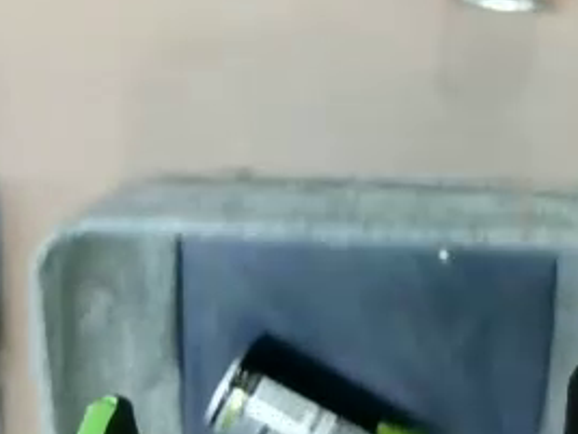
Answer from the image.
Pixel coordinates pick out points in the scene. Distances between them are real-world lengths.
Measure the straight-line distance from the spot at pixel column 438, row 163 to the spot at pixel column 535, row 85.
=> about 66 mm
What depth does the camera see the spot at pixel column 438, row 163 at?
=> about 410 mm
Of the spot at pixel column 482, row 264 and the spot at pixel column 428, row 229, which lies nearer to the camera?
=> the spot at pixel column 428, row 229
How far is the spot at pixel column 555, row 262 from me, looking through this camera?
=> about 394 mm
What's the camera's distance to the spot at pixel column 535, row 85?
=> about 398 mm
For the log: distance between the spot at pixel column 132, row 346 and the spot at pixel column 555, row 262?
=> about 229 mm
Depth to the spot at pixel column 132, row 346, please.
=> about 416 mm
